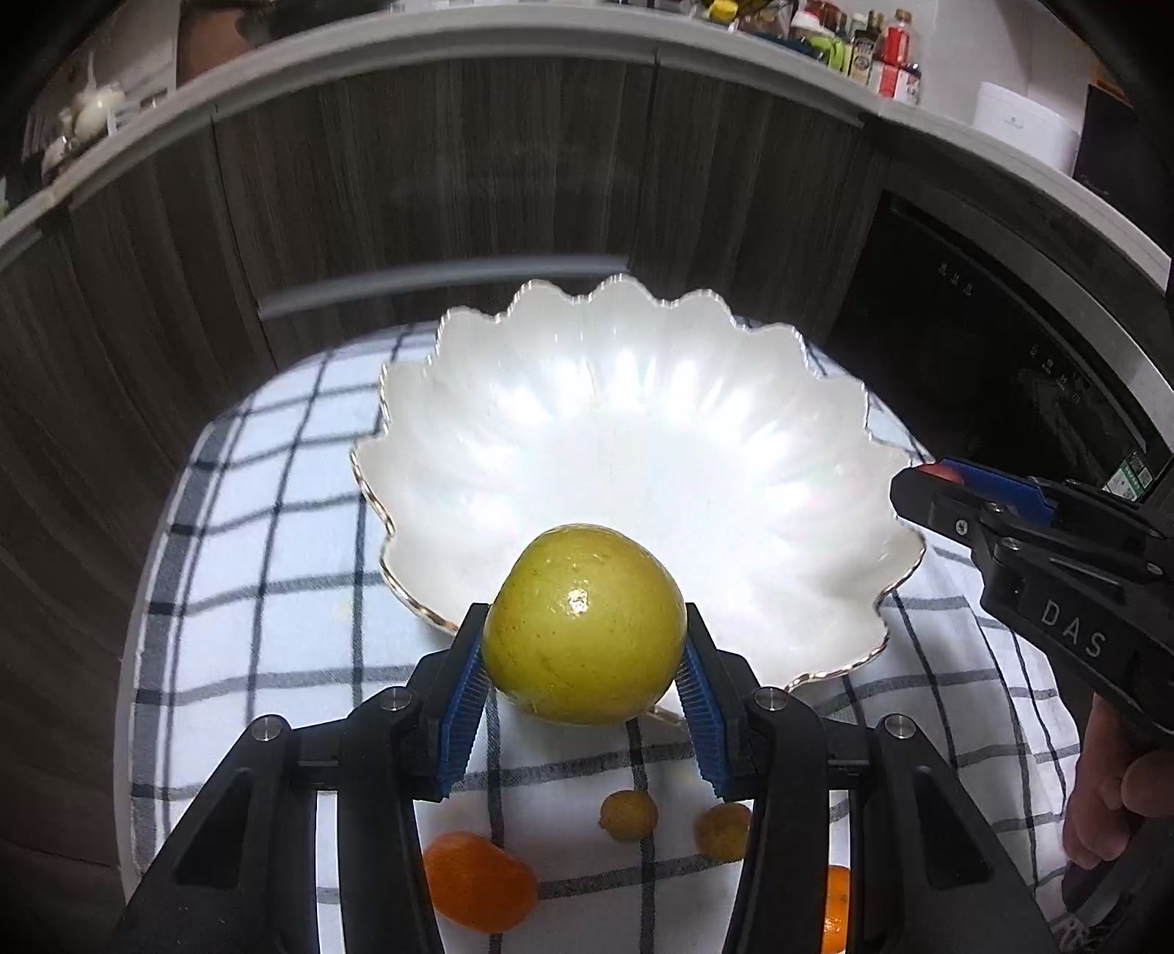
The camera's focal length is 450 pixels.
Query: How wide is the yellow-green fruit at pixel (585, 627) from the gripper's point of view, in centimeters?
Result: 4 cm
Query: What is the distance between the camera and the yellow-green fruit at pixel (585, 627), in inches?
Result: 3 in
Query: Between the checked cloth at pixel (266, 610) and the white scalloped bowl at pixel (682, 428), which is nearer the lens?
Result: the checked cloth
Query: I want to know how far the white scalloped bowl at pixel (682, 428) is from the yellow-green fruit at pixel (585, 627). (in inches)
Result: 9 in
